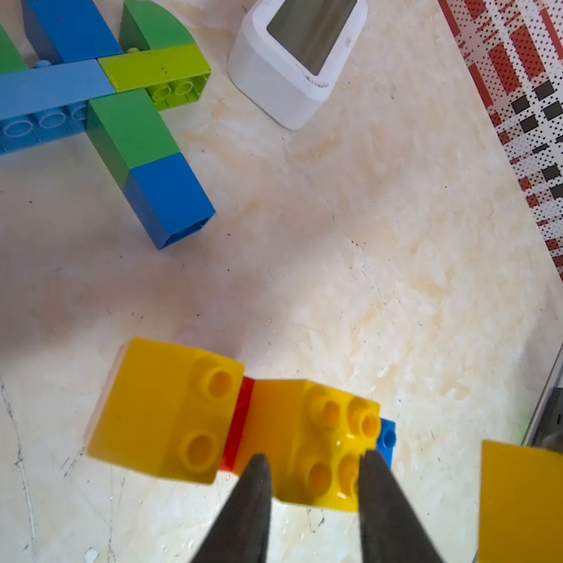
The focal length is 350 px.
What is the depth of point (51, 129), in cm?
19.3
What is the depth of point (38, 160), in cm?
19.2
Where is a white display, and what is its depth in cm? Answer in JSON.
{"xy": [303, 23], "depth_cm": 26.3}
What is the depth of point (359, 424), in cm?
10.8
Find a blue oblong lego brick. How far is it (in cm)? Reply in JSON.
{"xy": [69, 34], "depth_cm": 18.3}
